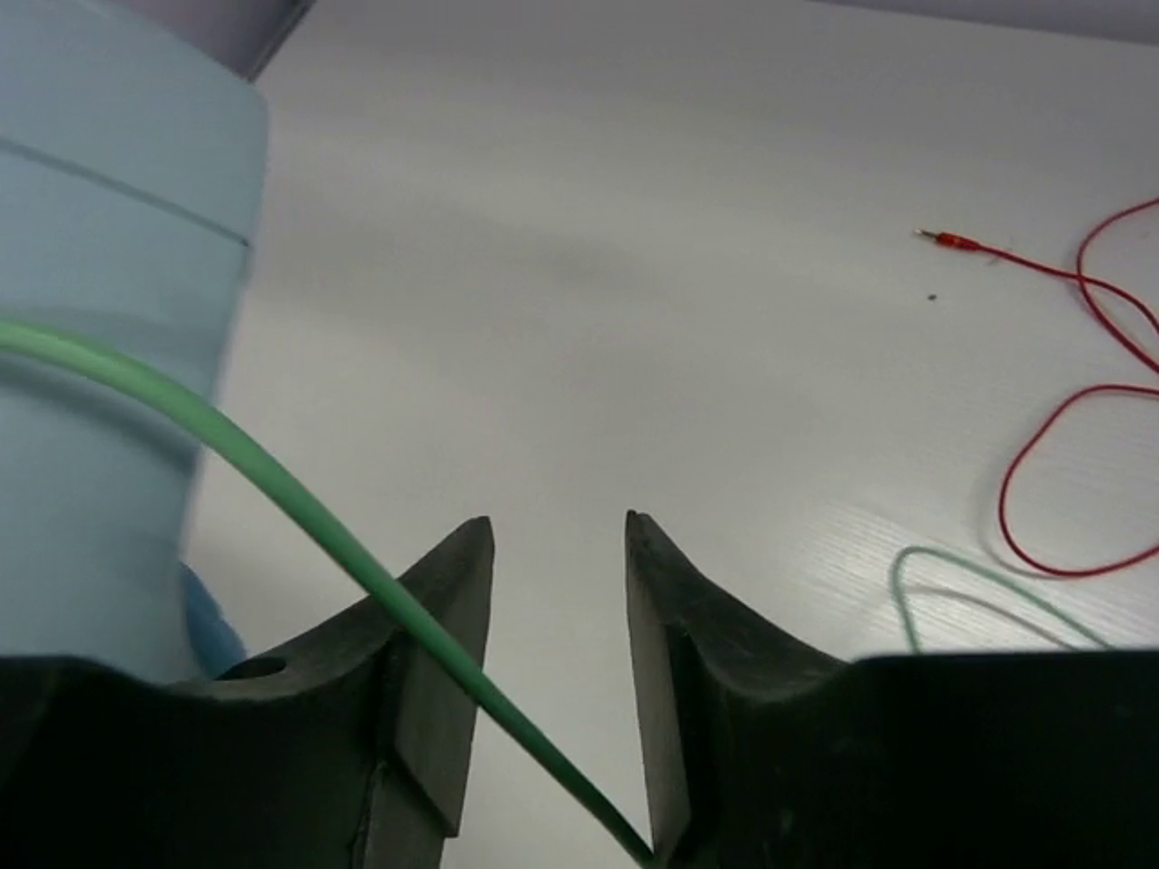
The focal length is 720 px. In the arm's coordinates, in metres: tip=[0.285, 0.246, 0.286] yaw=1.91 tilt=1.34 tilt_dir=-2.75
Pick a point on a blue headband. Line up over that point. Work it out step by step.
Blue headband: pixel (111, 326)
Where the gripper would land: (691, 690)
Gap right in the image ≈ -0.025 m
Gap up in the image ≈ -0.005 m, after correcting for the viewing angle (in raw pixels, the point is above the landing spot)
Image right, in the arm's axes = (cos(yaw), sin(yaw)) = (cos(1.91), sin(1.91)) = (-0.333, 0.943)
Image up, in the arm's axes = (-sin(yaw), cos(yaw)) = (-0.943, -0.333)
Move = gap right × image right + gap up × image up = -0.025 × (-0.333, 0.943) + (-0.005) × (-0.943, -0.333) = (0.013, -0.022) m
Goal = tip + move = (0.285, 0.246) + (0.013, -0.022) = (0.298, 0.224) m
Length of the move = √(0.013² + (-0.022)²) = 0.026 m
Lined up already (within 0.02 m)? 0.026 ≥ 0.02, so no
